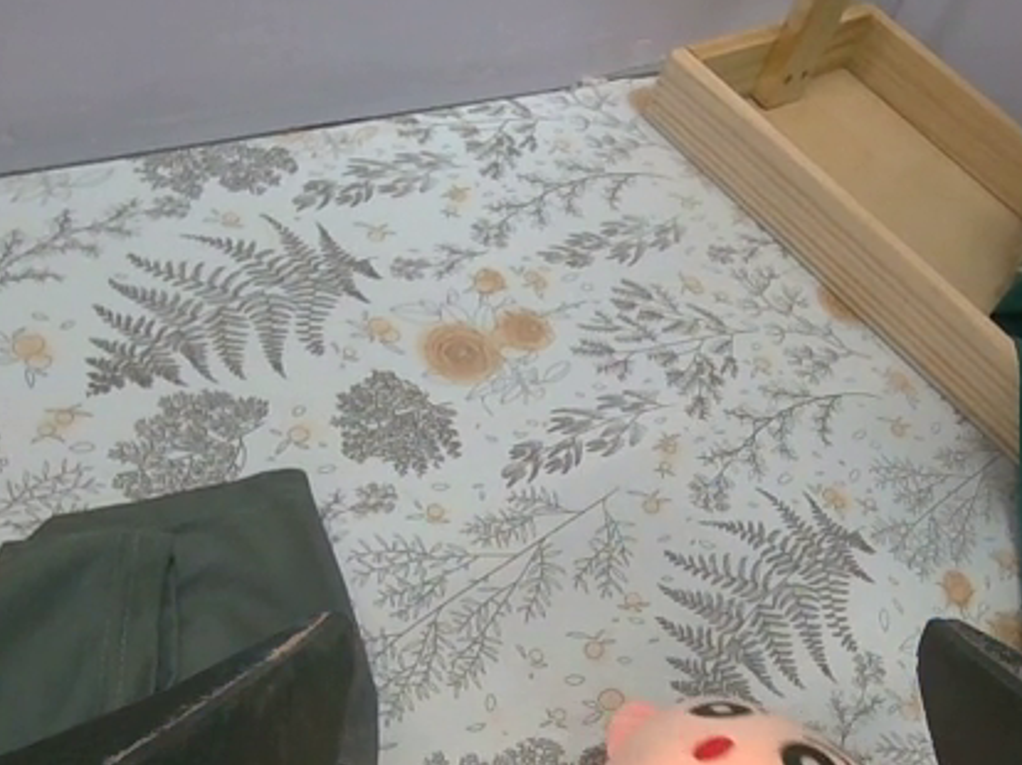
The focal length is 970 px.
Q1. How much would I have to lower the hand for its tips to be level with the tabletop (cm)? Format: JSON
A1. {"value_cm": 24.9}

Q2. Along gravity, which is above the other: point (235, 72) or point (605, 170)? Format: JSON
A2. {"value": "point (235, 72)"}

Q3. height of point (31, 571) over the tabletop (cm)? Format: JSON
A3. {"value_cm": 2.4}

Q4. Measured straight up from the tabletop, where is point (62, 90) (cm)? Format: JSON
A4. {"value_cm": 2.6}

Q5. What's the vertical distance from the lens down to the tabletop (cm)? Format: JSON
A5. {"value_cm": 37.7}

